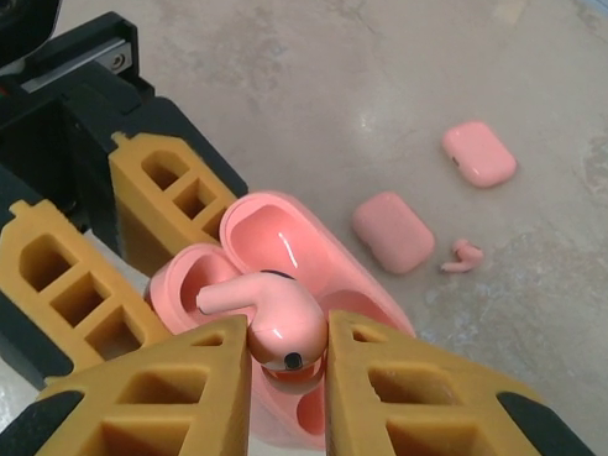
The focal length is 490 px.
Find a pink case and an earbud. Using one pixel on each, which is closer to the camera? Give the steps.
Pink case: pixel (471, 145), depth ≈ 40.2 cm
Earbud: pixel (287, 330), depth ≈ 8.2 cm
Depths: 8.2 < 40.2
Closer to the camera: earbud
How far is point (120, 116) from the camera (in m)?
0.130
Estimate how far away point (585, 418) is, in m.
0.307
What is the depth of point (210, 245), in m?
0.119
